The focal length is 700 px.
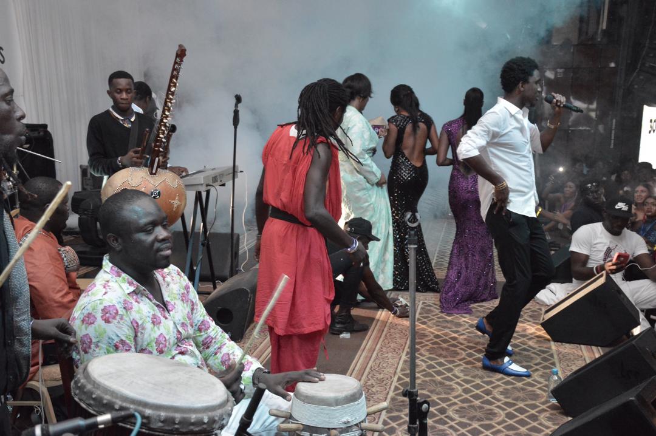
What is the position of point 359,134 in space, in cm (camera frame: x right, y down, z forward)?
(26, -69, 575)

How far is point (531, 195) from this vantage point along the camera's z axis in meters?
4.31

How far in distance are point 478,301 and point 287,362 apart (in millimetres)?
2885

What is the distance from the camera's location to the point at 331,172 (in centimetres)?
345

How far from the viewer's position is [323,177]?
129 inches

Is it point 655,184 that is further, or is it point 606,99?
point 606,99

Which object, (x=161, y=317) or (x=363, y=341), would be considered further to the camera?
(x=363, y=341)

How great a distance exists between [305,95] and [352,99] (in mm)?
2475

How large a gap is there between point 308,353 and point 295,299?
11.9 inches

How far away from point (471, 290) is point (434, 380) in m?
1.71

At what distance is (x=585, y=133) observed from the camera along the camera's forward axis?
9.39 m

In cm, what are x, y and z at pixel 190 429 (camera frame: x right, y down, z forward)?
(-34, 52, 173)

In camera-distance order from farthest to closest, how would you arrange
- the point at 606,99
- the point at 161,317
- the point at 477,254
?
the point at 606,99 → the point at 477,254 → the point at 161,317

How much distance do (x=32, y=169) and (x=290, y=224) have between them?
16.6ft

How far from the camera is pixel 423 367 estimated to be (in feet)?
14.9

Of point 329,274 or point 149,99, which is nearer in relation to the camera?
point 329,274

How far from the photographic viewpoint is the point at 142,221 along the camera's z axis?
2.40 metres

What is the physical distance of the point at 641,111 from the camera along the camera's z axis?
8.62 metres

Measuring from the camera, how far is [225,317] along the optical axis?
464cm

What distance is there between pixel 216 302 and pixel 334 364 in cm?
88

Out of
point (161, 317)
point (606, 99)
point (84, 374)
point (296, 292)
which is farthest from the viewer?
point (606, 99)

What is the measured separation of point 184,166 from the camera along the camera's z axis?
9.09 m

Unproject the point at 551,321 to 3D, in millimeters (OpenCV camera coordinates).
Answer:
(1555, 721, 4855)
